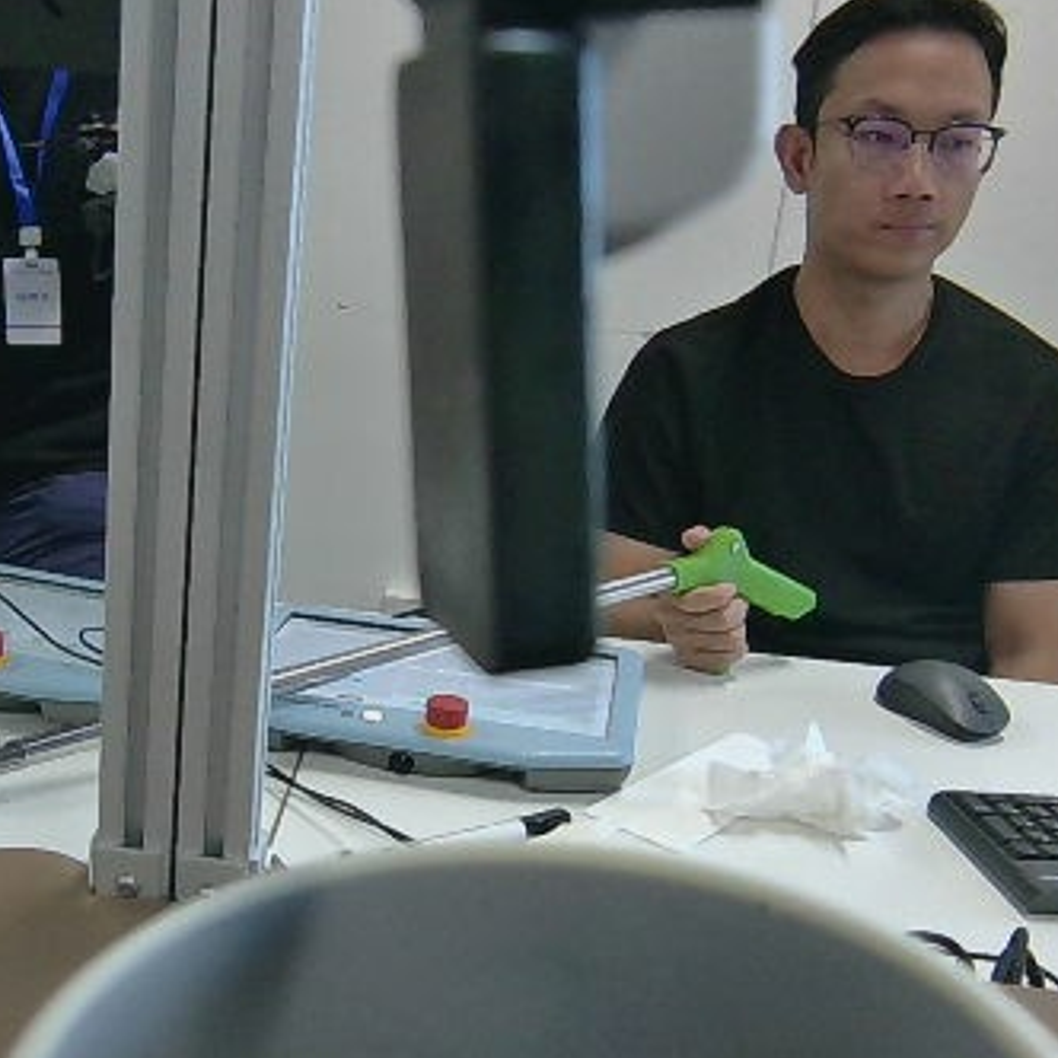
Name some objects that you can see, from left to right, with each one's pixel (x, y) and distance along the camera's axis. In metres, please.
1. white ID badge: [33, 282], 1.462 m
2. crumpled white tissue: [795, 779], 0.970 m
3. eyeglasses: [881, 141], 1.315 m
4. black computer mouse: [951, 699], 1.128 m

